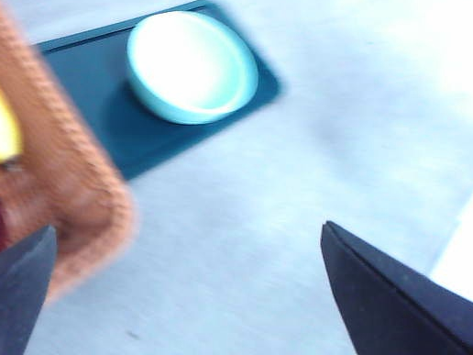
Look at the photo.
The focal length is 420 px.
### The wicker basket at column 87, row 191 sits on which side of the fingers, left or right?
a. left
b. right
a. left

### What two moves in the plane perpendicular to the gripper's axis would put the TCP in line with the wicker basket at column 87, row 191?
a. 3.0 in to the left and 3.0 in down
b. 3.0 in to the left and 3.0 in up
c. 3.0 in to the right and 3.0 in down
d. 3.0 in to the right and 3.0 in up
a. 3.0 in to the left and 3.0 in down

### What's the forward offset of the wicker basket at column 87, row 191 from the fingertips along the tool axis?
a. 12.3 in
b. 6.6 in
b. 6.6 in

